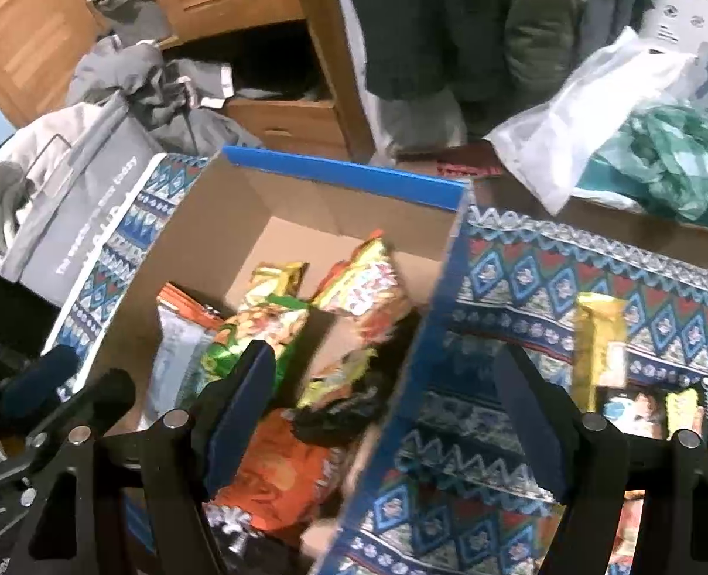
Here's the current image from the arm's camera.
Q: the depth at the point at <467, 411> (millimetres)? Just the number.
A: 245
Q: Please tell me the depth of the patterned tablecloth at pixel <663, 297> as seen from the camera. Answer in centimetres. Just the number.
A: 22.8
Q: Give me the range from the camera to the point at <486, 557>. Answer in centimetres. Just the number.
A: 19.4
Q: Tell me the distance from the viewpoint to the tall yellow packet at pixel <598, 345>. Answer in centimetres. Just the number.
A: 21.4
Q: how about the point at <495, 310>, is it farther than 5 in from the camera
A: Yes
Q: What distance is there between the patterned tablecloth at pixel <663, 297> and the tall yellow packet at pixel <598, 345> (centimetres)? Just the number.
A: 9.8
